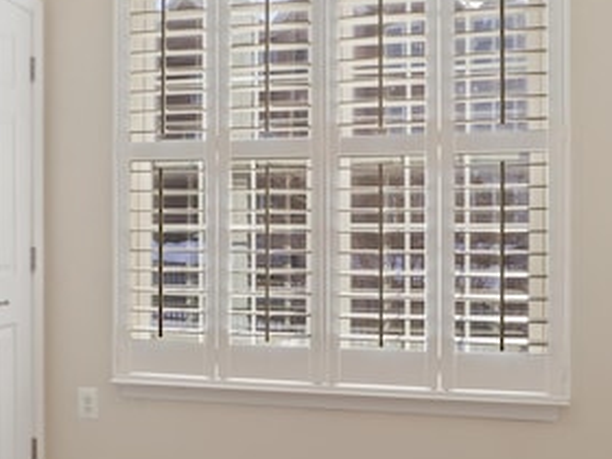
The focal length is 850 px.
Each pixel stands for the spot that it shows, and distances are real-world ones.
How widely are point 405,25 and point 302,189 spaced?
709 mm

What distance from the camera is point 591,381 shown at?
3.08 m

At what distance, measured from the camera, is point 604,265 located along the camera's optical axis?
3082mm

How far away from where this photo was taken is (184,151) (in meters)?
3.35

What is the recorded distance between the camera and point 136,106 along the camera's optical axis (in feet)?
11.1

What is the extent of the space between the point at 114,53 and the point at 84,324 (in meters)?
1.12

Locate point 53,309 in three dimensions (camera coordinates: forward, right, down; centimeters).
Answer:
(344, -105, 33)

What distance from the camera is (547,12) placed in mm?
3103

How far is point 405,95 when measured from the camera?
319 cm

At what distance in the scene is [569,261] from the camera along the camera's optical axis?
3080 millimetres

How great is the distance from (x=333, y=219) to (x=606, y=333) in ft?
3.40

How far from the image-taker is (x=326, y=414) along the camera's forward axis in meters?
3.25

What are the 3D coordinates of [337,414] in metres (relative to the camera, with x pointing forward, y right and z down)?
(3.24, 0.12, 0.70)

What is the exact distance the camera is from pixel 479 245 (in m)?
3.12

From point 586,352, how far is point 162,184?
170cm

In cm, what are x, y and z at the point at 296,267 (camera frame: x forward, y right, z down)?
(324, -4, 15)

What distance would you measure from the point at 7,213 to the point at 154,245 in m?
0.59

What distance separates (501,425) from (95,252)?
67.2 inches
